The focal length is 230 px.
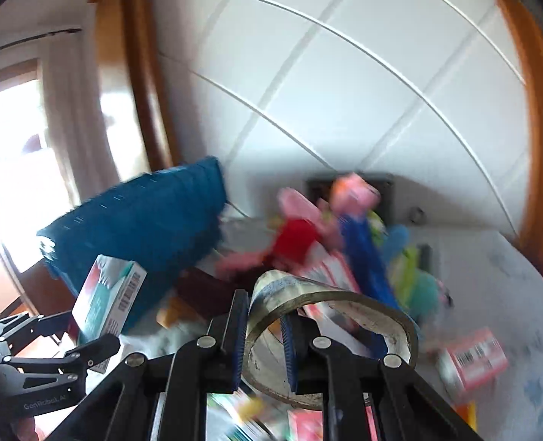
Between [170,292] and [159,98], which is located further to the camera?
[159,98]

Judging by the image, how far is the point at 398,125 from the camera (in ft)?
2.119

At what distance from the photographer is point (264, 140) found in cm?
87.1

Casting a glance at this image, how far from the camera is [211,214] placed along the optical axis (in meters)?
0.714

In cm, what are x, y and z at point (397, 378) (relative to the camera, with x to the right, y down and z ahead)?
(4.2, 5.0, 5.4)

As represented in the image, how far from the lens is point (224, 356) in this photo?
0.071 meters

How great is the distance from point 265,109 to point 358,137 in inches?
13.87

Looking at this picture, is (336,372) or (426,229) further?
(426,229)

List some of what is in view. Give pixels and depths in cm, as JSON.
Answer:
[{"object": "tape roll", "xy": [338, 331], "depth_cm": 27.3}]

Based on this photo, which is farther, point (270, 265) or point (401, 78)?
point (401, 78)

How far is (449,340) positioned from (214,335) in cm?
42.2

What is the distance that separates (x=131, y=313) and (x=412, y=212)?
36.75 inches

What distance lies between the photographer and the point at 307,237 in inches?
17.22

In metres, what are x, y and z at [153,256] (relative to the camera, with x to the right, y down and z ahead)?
(-0.283, 0.084, 0.504)

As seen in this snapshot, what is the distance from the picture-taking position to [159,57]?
2.825 feet

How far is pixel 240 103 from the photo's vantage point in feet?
2.755

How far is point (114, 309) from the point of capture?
163 mm

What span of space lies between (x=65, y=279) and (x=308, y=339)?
479 mm
